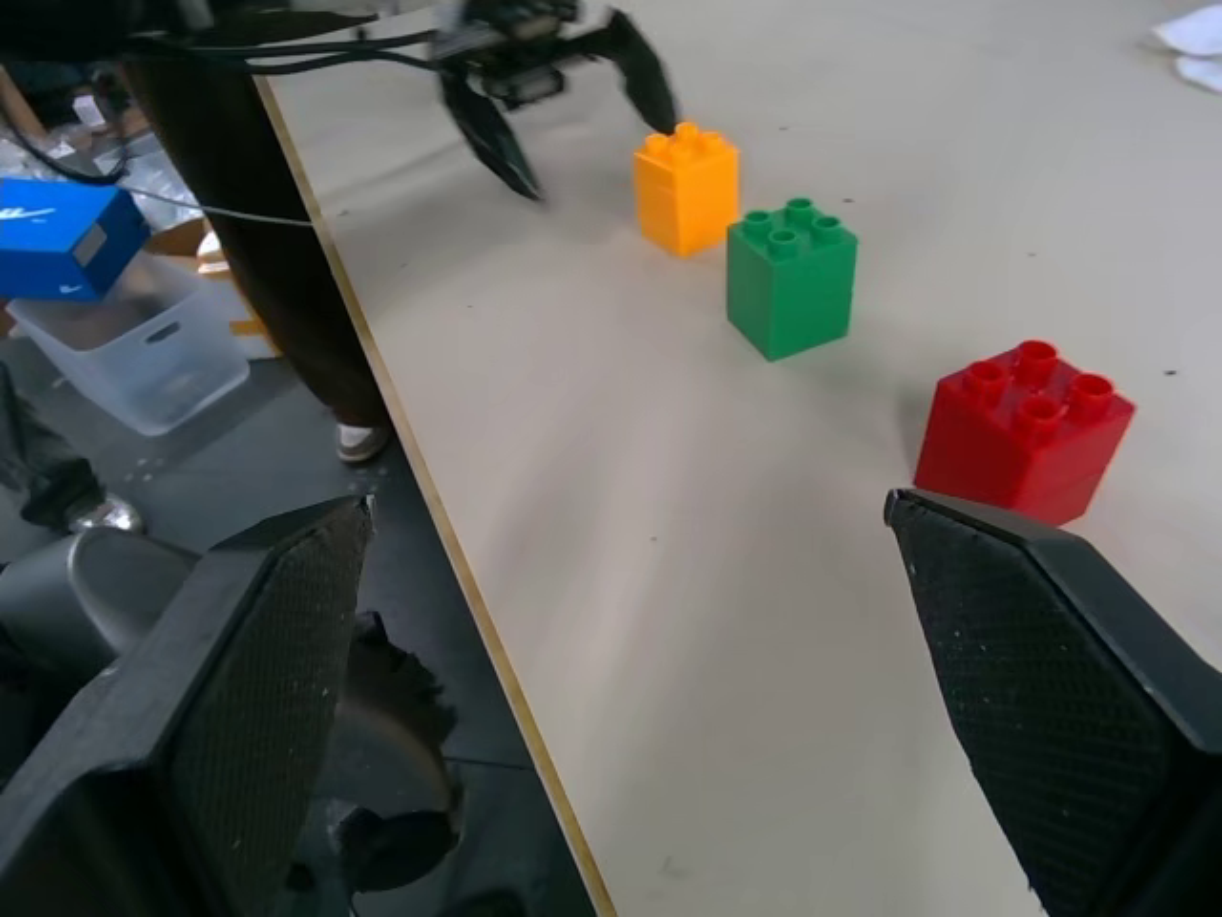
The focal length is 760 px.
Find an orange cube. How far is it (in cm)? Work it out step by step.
Location: (684, 172)
Opposite edges: (686, 123), (686, 255)
Span in the image = 255 - 123 = 132 px
True span ~ 5.2 cm
Distance from the camera = focal length * true span / span in the image = 760 * 5.2 / 132 = 29.9 cm
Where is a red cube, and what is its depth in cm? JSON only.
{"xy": [1024, 430], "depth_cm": 16.9}
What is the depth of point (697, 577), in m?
0.197
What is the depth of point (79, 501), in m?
1.278
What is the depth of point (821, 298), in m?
0.249
